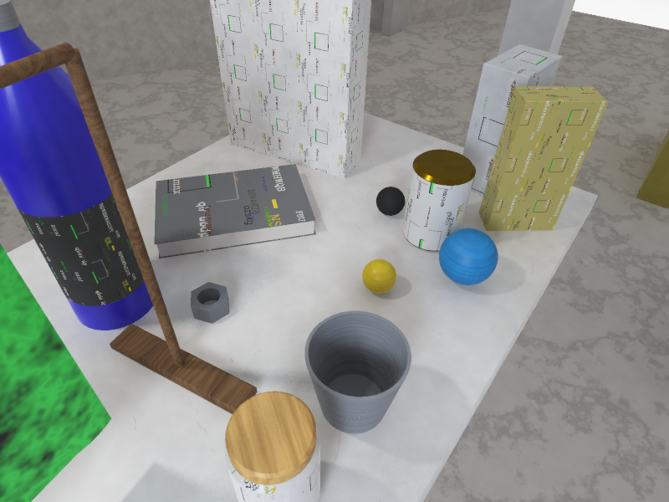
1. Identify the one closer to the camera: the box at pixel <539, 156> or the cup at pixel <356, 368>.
The cup
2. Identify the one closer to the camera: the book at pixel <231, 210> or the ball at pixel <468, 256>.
The ball
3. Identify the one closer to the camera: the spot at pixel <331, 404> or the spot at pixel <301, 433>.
The spot at pixel <301, 433>
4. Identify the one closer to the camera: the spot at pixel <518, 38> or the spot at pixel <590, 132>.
The spot at pixel <590, 132>
